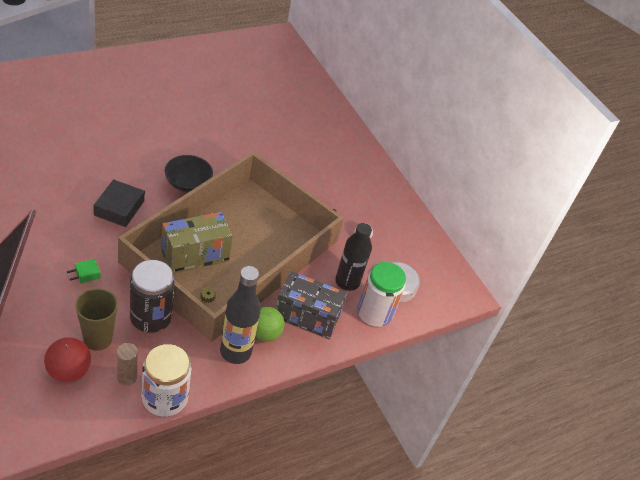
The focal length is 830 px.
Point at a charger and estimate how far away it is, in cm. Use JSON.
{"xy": [86, 271], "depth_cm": 158.5}
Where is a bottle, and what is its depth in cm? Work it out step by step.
Location: (354, 258)
Opposite edges: (343, 252), (367, 260)
Apparent span = √((367 − 343)² + (260 − 252)²) = 25 px
True span ≈ 4.9 cm
Depth = focal length × true span / apparent span = 830 × 4.9 / 25 = 162.7 cm
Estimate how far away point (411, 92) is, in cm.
184.6
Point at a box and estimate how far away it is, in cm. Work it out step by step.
Location: (310, 304)
Opposite edges: (279, 293), (339, 316)
Apparent span = √((339 − 279)² + (316 − 293)²) = 64 px
True span ≈ 12.1 cm
Depth = focal length × true span / apparent span = 830 × 12.1 / 64 = 156.9 cm
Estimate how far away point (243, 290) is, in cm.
139.7
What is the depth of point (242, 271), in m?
1.383
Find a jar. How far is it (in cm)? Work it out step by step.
Location: (381, 294)
Opposite edges: (369, 324), (393, 263)
Apparent span = √((393 − 369)² + (324 − 263)²) = 66 px
True span ≈ 13.5 cm
Depth = focal length × true span / apparent span = 830 × 13.5 / 66 = 169.8 cm
